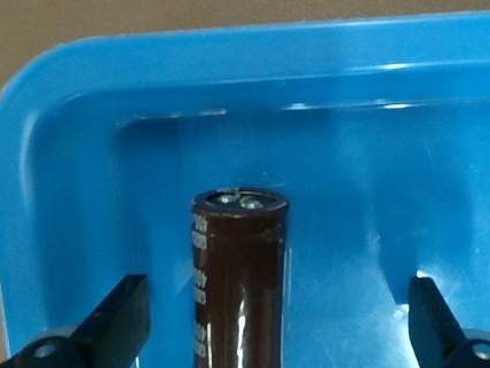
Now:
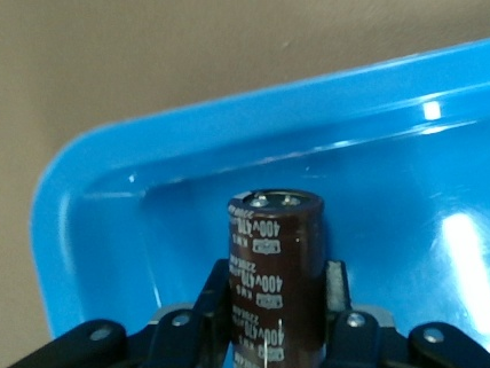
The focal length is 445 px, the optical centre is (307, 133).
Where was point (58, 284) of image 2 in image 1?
[13, 217]
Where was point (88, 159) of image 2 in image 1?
[66, 74]
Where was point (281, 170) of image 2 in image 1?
[284, 119]
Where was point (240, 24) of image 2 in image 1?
out of view
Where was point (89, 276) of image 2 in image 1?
[51, 212]
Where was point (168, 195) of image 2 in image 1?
[151, 132]
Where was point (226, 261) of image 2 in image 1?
on the gripper
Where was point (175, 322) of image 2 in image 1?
on the gripper
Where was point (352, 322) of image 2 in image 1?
on the gripper
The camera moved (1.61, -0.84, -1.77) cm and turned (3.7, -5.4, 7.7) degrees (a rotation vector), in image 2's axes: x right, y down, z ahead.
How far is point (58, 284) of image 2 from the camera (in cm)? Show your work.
Same point in image 1: (13, 217)
Lens distortion: small
Corrected for the turn = (13, 217) rotated by (-3.7, 5.4, -7.7) degrees = (80, 276)
Disparity in x = 80 - 58 = 22 px
Pixels from centre = 80 - 307 = -227 px
Depth = (focal length * move right - pixels from centre * move ahead) / disparity = (445 * 1.61 - (-227) * (-1.77)) / 22 = (716.45 - 401.79) / 22 = 314.66 / 22 = 14.3 cm
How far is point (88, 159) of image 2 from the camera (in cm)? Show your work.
Same point in image 1: (66, 74)
Lens distortion: small
Corrected for the turn = (66, 74) rotated by (-3.7, 5.4, -7.7) degrees = (115, 133)
Disparity in x = 115 - 88 = 27 px
Pixels from centre = 115 - 307 = -192 px
Depth = (focal length * move right - pixels from centre * move ahead) / disparity = (445 * 1.61 - (-192) * (-1.77)) / 27 = (716.45 - 339.84) / 27 = 376.61 / 27 = 13.9 cm
